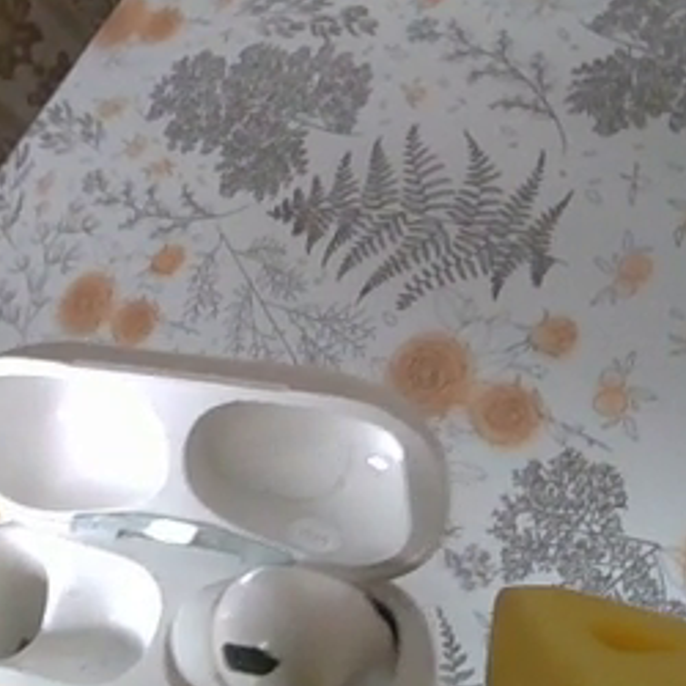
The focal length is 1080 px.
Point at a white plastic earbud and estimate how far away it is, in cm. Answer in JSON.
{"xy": [286, 643], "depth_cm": 11.2}
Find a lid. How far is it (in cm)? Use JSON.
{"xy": [292, 459], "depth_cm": 11.5}
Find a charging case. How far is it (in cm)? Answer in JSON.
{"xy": [146, 478], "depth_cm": 12.1}
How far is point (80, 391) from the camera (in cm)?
12.3
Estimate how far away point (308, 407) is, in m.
0.11
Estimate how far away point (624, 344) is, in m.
0.44
